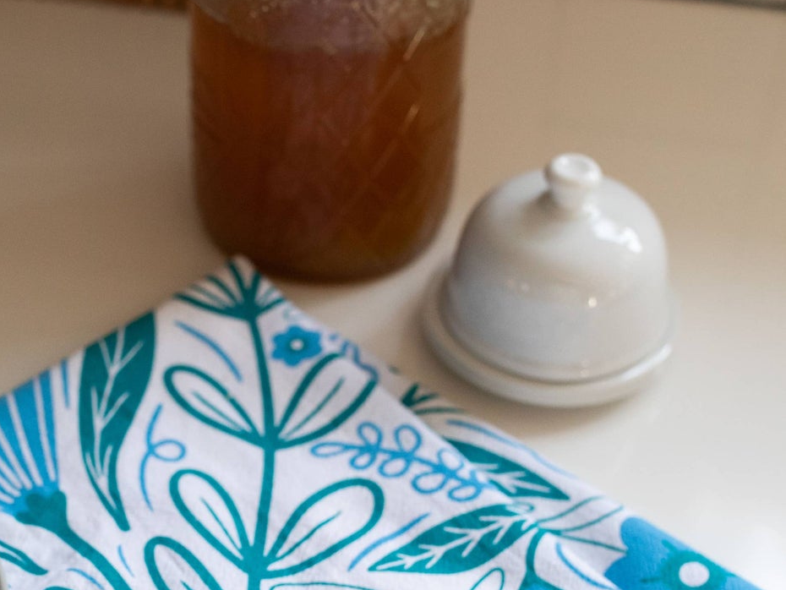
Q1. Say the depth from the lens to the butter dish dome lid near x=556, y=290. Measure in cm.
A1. ~98.3 cm.

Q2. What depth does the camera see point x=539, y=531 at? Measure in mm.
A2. ~936 mm.

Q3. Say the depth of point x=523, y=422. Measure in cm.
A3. ~101.2 cm.

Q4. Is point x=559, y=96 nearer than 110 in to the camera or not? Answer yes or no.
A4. Yes.

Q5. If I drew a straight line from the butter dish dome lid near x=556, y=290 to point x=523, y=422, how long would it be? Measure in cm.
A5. ~6.0 cm.

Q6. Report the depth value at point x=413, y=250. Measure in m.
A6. ~1.077 m.

